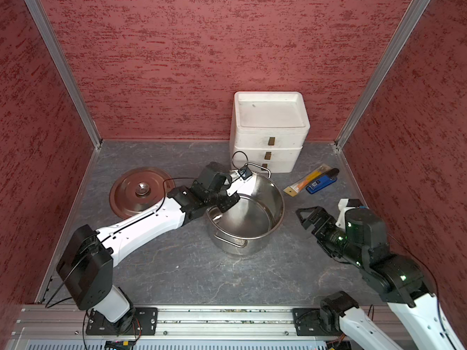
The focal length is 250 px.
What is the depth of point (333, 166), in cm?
115.2
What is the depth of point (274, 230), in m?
0.768
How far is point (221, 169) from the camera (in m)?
0.675
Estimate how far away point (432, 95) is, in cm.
76.7
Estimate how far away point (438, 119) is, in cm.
74.5
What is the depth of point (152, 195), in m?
1.025
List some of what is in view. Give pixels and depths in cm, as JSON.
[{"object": "blue stapler", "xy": [330, 176], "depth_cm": 106.2}]
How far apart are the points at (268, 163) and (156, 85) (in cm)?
56.0
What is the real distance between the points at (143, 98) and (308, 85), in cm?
68.7
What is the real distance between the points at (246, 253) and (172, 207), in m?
0.452
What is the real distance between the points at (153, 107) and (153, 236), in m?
0.730
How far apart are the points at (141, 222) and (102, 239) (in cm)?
7.7
